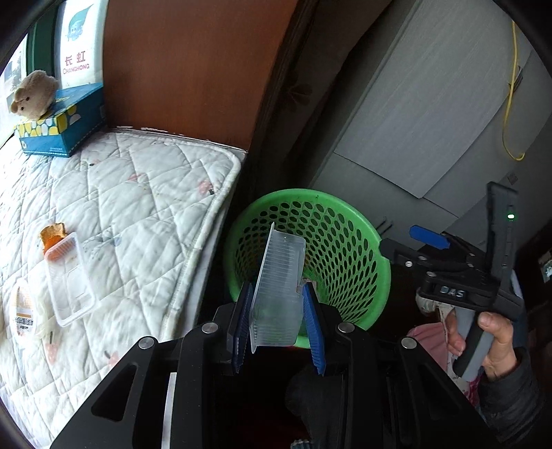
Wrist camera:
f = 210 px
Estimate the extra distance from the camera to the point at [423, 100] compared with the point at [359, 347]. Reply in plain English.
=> 282 millimetres farther.
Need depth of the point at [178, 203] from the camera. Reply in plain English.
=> The depth is 236 millimetres.
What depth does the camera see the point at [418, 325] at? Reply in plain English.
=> The point at [418, 325] sits about 610 millimetres away.
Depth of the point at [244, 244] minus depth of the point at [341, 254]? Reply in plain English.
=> Looks like -79 millimetres.
